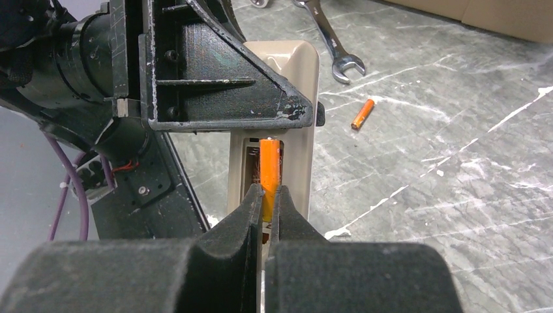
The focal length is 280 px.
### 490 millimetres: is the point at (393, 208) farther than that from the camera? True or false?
False.

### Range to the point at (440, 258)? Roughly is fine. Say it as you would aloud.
Thirty-three millimetres.

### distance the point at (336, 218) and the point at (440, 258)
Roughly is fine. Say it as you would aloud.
Two hundred ninety millimetres.

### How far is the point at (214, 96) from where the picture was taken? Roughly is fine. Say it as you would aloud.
One hundred fifty millimetres.

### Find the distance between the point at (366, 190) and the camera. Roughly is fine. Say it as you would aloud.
Three hundred twenty millimetres.

